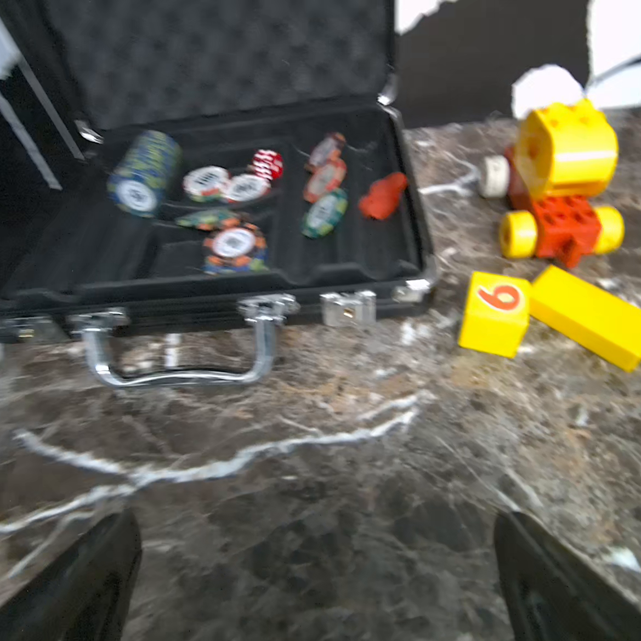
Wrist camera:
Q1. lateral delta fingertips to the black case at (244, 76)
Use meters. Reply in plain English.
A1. Something like 0.060 m left.

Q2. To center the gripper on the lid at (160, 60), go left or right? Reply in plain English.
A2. I'd say left.

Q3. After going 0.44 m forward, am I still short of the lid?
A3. no

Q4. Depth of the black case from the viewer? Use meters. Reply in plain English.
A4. About 0.319 m from the camera.

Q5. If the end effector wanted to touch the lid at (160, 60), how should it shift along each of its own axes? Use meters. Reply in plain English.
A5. You'd move 0.131 m left, 0.130 m up and 0.313 m forward.

